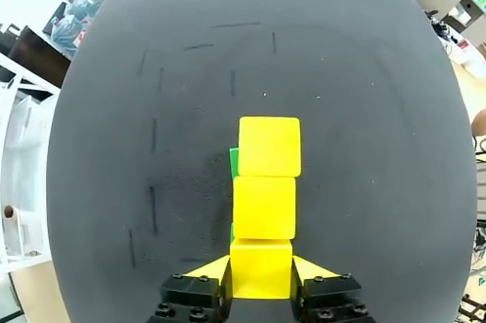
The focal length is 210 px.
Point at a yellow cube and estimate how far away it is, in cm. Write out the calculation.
Pixel: (269, 140)
Endpoints: (239, 146), (301, 147)
Size in the image = √((301 − 239)² + (147 − 146)²) = 62 px
Real size ≈ 3.0 cm
Distance from the camera = focal length × real size / size in the image = 210 × 3.0 / 62 = 10.2 cm
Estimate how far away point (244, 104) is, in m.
0.19
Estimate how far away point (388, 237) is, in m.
0.18
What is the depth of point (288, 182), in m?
0.10
